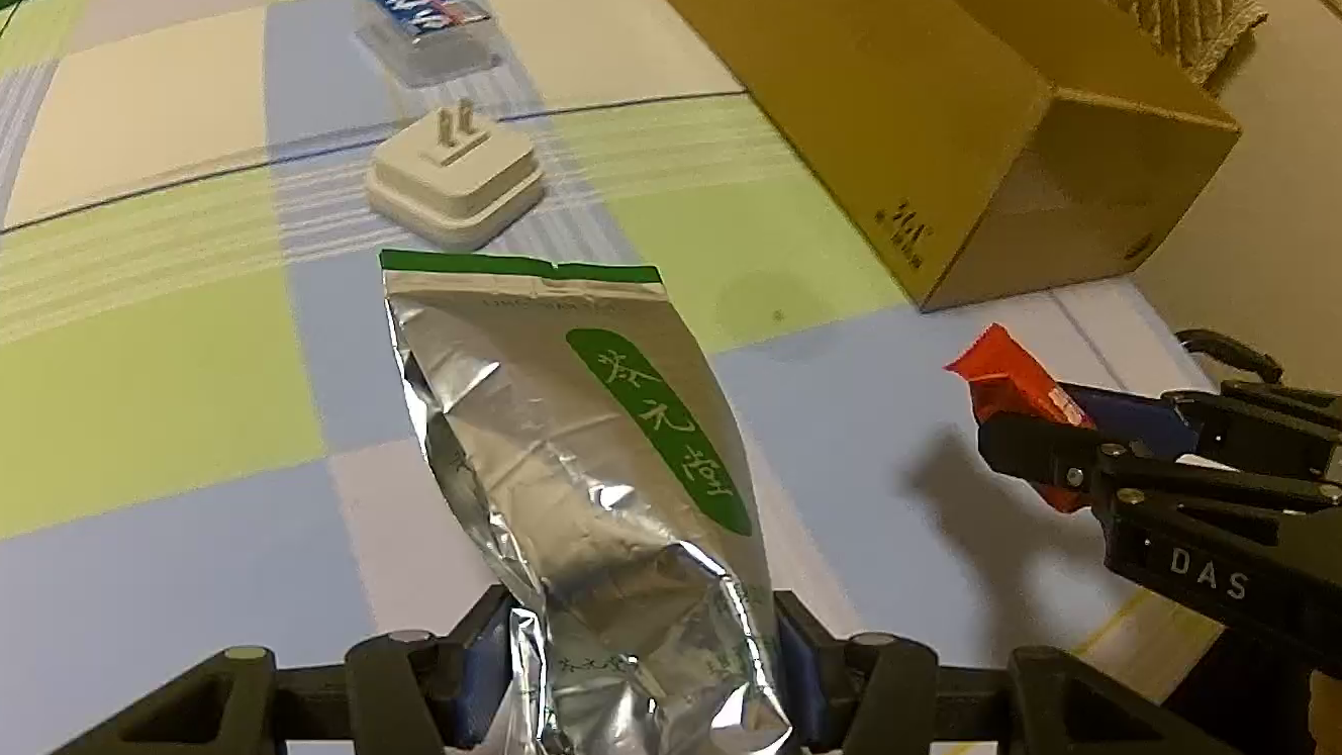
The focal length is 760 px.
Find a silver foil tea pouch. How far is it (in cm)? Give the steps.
Position in the image: (589, 463)
Edges: (483, 555), (749, 475)
Span in pixels = √((749 - 483)² + (555 - 475)²) = 278 px
Real span ≈ 5.3 cm
Depth = focal length · real span / span in pixels = 760 · 5.3 / 278 = 14.5 cm
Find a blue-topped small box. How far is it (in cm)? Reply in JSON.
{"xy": [428, 24], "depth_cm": 34.4}
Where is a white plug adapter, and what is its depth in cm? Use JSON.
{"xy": [454, 186], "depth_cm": 28.5}
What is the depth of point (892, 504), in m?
0.271
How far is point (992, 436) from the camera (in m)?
0.206
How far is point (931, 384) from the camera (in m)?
0.311
